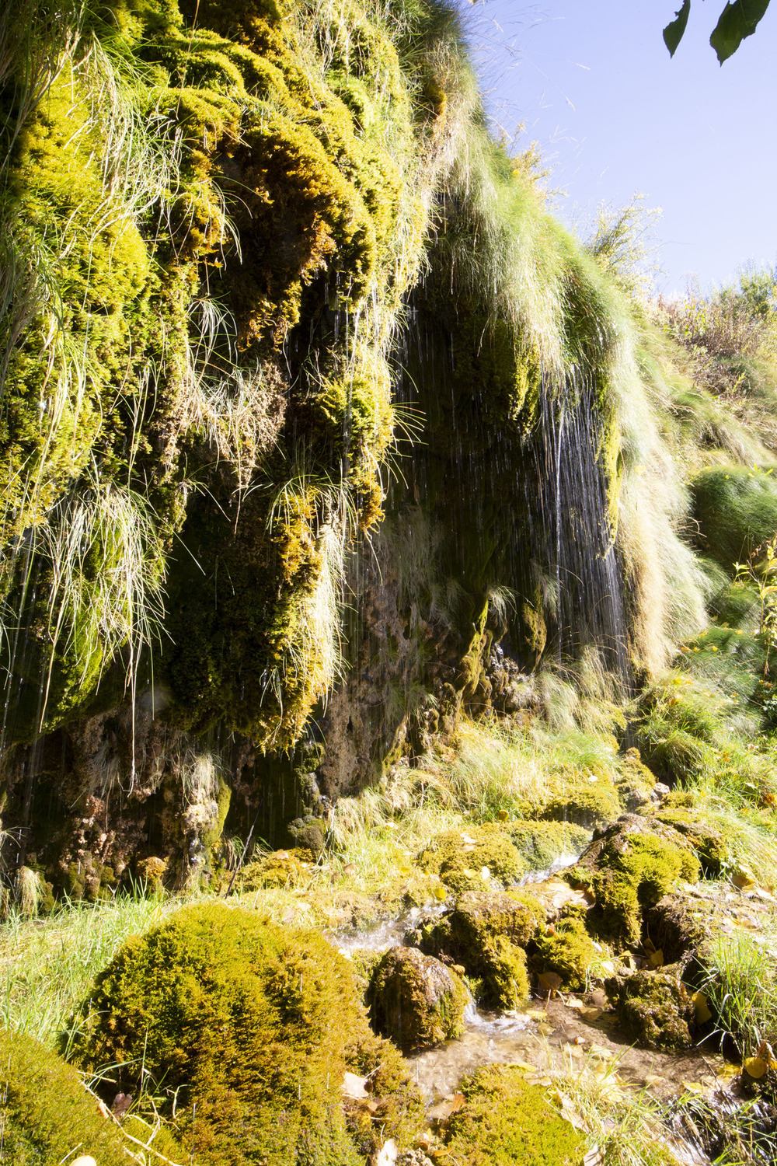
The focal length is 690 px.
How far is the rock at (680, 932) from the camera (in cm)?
301.6
